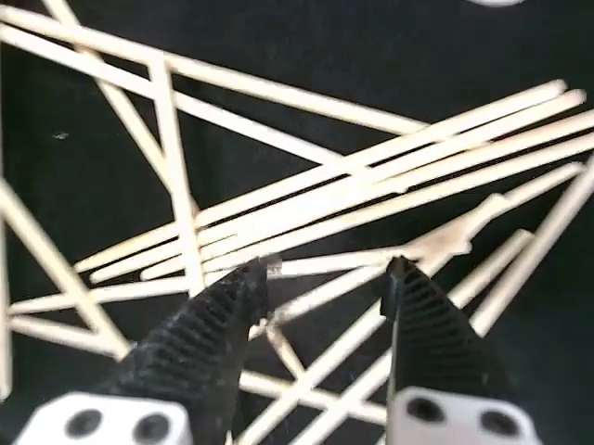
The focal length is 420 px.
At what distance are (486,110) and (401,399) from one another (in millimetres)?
117

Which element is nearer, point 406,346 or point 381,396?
point 406,346

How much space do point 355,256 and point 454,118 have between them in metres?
0.07

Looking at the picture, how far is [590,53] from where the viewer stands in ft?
0.49

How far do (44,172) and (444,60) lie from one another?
0.16m

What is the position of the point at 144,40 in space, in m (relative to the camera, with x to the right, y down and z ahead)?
(-0.053, -0.064, 0.153)

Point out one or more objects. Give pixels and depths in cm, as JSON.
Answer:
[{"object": "chopsticks", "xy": [372, 195], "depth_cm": 16.6}]

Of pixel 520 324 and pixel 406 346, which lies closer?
pixel 406 346

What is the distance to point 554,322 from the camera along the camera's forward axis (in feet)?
0.60

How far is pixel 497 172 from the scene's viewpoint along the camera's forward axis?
161 millimetres

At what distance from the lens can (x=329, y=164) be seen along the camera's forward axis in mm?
163

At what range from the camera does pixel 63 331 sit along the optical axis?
0.20m

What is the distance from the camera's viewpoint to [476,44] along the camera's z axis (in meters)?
0.15

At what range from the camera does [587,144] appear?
0.511 feet

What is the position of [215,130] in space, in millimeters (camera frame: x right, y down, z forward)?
(-29, -33, 164)

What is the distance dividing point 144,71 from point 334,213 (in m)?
0.09

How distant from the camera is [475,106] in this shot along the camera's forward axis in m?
0.15
